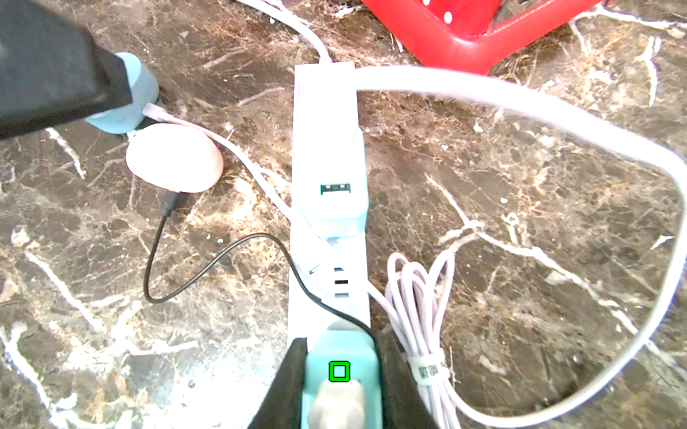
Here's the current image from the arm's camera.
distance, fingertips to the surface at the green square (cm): 1.5
